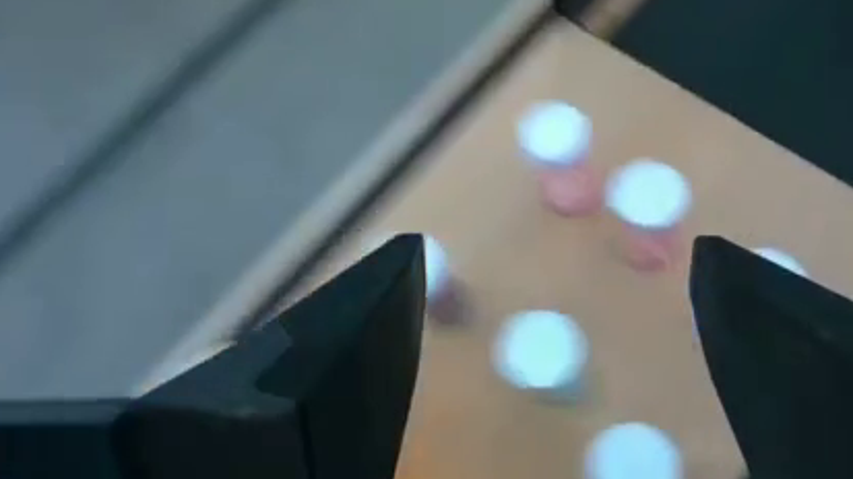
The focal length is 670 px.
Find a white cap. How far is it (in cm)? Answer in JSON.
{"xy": [633, 459], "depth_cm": 20.6}
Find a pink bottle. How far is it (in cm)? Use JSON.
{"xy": [556, 126], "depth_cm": 26.2}
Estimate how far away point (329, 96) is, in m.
1.459
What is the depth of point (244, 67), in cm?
154.0
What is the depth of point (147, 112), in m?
1.531
